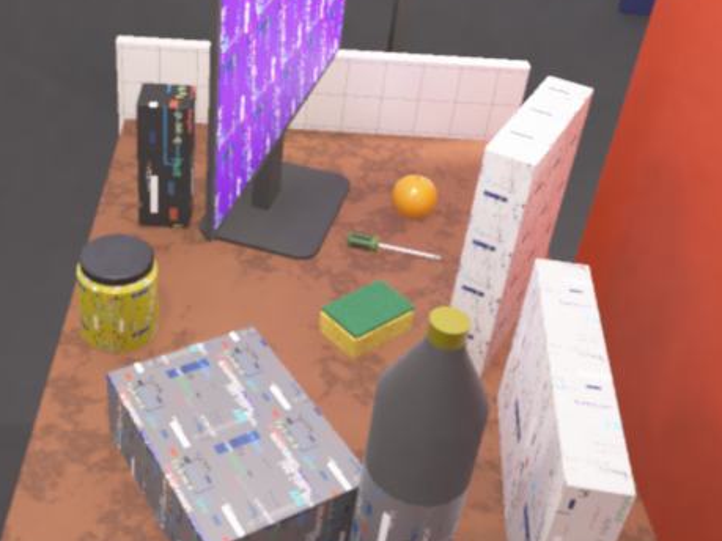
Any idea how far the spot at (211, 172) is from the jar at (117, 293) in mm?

169 millimeters

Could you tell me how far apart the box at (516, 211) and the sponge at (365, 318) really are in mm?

236 millimeters

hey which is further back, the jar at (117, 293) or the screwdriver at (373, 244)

the screwdriver

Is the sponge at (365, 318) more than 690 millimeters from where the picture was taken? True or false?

true

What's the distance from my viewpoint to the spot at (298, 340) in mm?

1121 millimeters

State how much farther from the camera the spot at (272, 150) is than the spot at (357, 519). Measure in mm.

395 millimeters

